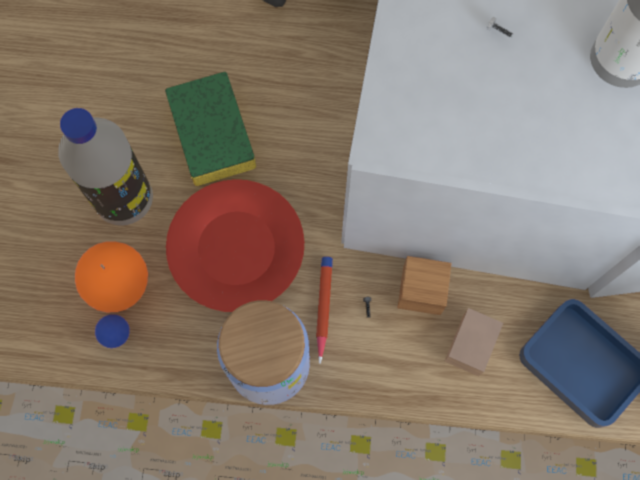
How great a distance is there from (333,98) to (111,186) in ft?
0.949

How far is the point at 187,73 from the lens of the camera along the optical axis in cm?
100.4

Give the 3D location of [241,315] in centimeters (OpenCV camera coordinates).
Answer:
(-7.2, 6.9, 78.8)

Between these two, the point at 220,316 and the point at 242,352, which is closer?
the point at 242,352

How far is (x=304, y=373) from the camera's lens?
838 mm

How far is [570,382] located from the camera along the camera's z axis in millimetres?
895

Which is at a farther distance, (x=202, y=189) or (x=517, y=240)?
(x=202, y=189)

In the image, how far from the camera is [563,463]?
1.740 meters

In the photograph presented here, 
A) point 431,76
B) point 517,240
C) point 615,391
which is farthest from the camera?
point 615,391

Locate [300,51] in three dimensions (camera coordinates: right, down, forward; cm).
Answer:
(-2.3, -22.2, 101.3)

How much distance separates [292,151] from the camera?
0.975 m

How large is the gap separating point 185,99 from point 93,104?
0.116m

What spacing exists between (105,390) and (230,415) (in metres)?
0.886

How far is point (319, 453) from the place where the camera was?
5.724 ft

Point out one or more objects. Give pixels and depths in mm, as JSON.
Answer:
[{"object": "ball", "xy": [112, 331], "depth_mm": 878}, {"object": "marker", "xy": [324, 304], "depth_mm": 910}]

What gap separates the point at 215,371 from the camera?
35.47 inches

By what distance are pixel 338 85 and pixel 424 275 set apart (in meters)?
0.259

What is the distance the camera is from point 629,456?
174.5 centimetres
